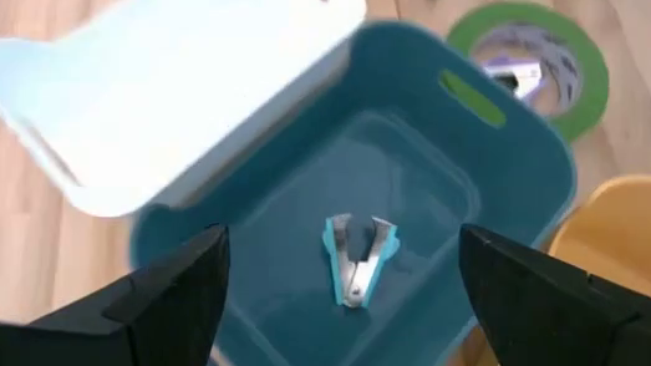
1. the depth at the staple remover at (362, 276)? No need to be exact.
25 cm
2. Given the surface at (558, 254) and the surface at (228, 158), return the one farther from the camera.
The surface at (558, 254)
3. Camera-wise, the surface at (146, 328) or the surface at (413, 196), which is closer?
The surface at (146, 328)
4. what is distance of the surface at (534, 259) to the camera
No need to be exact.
8 cm
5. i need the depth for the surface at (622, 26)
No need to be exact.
34 cm
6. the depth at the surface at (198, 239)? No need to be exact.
9 cm
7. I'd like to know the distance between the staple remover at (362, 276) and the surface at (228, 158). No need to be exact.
11 cm
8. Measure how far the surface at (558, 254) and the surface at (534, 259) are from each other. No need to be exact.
22 cm
